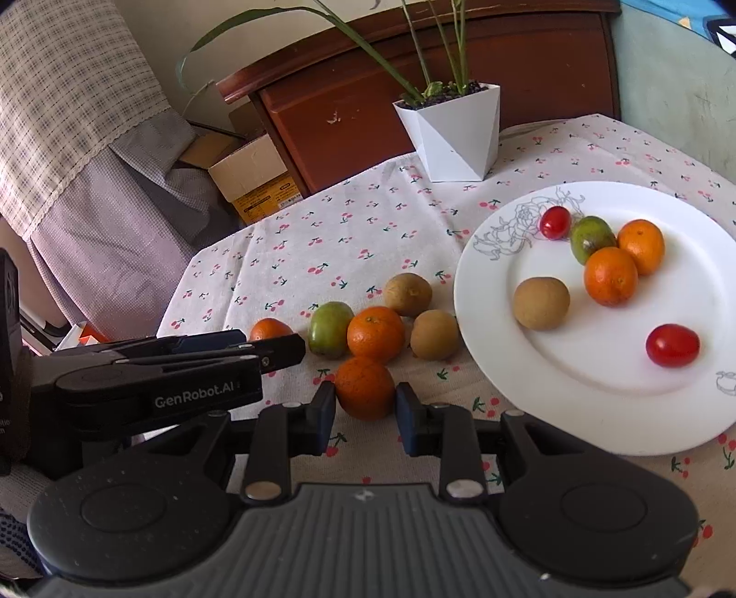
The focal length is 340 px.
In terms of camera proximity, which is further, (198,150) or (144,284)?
(198,150)

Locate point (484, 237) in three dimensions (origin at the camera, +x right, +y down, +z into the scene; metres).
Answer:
(0.080, -0.047, 0.212)

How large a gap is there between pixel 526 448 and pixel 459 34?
1.027ft

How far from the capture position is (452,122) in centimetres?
25.4

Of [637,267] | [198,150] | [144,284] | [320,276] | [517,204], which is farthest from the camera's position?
[198,150]

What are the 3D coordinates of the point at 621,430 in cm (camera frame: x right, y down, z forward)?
(10.5, 4.9, 10.3)

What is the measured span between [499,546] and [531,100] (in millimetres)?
437

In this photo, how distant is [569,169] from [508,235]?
139 millimetres

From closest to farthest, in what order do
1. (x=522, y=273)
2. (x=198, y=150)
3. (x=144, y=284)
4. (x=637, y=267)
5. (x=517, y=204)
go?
(x=637, y=267) < (x=522, y=273) < (x=517, y=204) < (x=144, y=284) < (x=198, y=150)

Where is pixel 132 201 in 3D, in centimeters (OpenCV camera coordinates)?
(-33.6, -15.7, 39.9)

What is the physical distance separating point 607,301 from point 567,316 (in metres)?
0.02

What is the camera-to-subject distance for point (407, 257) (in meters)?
0.25

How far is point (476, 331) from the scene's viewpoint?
166 mm

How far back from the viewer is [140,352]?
174 millimetres

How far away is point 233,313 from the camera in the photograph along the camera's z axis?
0.28 metres

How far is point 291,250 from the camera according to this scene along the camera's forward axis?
1.042ft

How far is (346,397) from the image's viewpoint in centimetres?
13.7

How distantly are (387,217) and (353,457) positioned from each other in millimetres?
215

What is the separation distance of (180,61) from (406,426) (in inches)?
33.69

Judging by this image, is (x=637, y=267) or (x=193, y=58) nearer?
(x=637, y=267)

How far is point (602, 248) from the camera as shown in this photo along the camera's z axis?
5.73 inches

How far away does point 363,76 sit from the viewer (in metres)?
0.30

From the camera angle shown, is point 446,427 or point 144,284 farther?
point 144,284
